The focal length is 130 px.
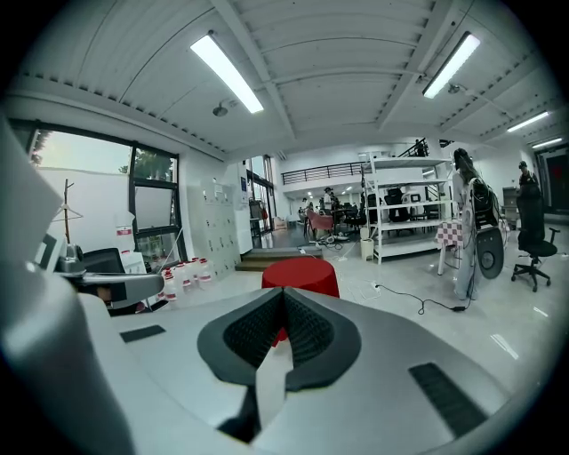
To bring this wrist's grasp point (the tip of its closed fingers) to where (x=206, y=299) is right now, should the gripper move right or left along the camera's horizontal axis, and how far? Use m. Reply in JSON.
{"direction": "left", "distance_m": 1.083}

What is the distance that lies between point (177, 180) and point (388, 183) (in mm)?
3759

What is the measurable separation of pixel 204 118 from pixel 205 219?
1.717 m

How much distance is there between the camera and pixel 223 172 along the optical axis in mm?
3089

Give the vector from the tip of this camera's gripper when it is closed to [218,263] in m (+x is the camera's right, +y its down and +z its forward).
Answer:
(-1.181, 0.564, 2.058)

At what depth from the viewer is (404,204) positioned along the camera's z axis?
5.868ft

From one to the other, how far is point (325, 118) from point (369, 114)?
872 millimetres

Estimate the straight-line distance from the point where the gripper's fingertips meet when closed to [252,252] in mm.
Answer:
3136

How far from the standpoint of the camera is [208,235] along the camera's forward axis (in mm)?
2013

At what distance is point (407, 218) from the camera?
7.795 feet

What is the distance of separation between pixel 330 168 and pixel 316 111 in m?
3.815

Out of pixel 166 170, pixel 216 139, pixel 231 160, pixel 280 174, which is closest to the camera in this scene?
pixel 166 170

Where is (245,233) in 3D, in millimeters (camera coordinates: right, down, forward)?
(-940, 114, 3058)

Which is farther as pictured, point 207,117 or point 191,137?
point 191,137

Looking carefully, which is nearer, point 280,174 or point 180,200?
point 180,200

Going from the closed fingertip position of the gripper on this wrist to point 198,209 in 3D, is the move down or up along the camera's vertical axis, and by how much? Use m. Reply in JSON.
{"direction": "up", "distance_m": 0.371}

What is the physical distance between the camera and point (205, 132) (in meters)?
2.009

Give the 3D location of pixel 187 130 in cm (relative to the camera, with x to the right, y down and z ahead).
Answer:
(-179.0, -178.6, 177.0)

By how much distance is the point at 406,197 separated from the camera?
1.896 metres

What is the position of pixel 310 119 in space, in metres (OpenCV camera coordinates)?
(0.473, -2.077, 2.111)

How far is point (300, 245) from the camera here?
10.104 feet

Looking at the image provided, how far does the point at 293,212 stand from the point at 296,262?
221.10 inches

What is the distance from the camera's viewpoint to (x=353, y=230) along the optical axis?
3.280m

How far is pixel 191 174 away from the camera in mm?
2155

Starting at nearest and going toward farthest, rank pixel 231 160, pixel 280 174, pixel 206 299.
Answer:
pixel 206 299 < pixel 231 160 < pixel 280 174

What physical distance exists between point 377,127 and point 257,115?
2426 millimetres

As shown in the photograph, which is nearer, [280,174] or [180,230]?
[180,230]
